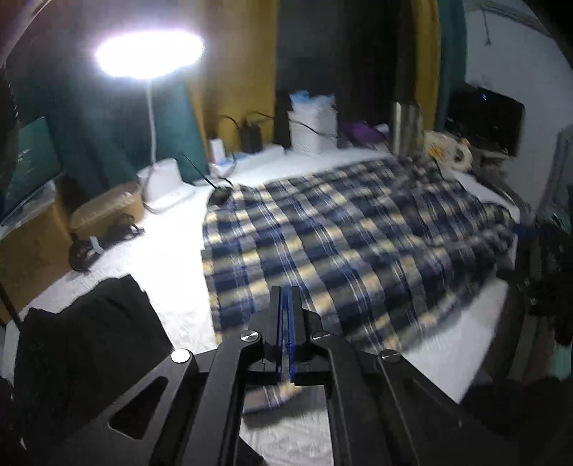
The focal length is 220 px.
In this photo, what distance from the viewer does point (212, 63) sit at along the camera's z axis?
1.160 ft

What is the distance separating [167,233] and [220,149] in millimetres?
263

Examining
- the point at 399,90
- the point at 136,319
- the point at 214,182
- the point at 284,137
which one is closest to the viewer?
the point at 136,319

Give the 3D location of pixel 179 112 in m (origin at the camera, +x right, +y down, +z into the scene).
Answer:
(-0.204, -0.236, 0.334)

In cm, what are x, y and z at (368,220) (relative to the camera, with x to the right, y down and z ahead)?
(10.5, -2.1, 26.4)

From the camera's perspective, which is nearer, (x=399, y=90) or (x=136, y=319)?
(x=136, y=319)

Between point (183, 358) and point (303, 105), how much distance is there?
54.0 centimetres

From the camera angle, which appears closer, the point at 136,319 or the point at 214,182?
the point at 136,319

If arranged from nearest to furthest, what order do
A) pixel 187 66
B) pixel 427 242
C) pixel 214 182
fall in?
pixel 427 242, pixel 187 66, pixel 214 182

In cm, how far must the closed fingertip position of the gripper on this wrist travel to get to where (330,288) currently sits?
6.9

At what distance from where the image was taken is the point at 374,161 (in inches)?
16.36

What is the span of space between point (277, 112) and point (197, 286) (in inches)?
19.05

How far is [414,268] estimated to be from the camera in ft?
0.617

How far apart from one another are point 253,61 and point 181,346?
54.9cm

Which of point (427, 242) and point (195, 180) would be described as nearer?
point (427, 242)

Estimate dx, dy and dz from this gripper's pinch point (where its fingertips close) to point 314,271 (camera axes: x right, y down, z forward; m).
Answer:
(0.028, -0.001, 0.076)

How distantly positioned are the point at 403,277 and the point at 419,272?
0.068 feet

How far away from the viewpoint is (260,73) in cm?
41.3

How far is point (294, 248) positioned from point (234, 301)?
0.283ft

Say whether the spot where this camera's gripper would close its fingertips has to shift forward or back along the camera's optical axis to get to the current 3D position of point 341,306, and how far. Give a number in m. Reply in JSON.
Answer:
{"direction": "forward", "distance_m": 0.040}

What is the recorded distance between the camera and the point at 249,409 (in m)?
0.127

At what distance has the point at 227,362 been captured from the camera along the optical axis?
0.060 metres

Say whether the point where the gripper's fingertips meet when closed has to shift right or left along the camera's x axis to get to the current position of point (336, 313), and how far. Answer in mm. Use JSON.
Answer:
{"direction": "right", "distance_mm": 41}

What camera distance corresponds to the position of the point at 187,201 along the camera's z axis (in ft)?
1.306

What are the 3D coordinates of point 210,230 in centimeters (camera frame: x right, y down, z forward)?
(-10.9, -0.8, 30.2)

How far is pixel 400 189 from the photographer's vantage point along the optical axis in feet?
1.002

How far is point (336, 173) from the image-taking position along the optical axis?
0.394 m
